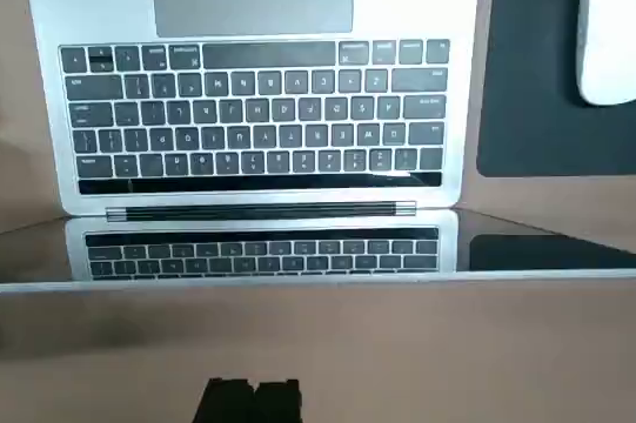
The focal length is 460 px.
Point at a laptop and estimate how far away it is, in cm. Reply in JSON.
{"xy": [293, 106], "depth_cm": 33.1}
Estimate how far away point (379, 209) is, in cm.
35.3
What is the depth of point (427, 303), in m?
0.380
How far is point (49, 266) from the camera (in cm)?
17.9
